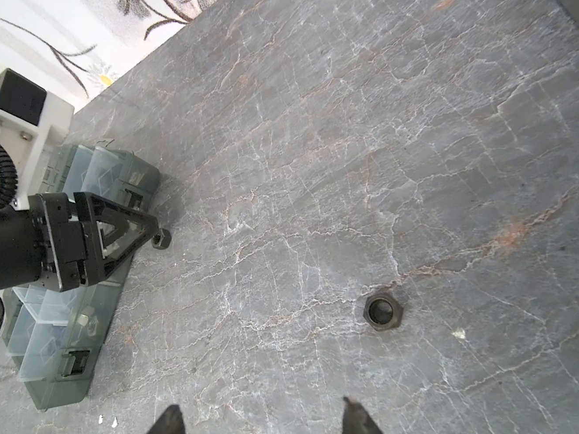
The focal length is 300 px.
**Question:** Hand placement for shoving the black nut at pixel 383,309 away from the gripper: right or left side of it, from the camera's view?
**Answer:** Left

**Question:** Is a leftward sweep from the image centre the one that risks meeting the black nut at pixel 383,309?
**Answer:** No

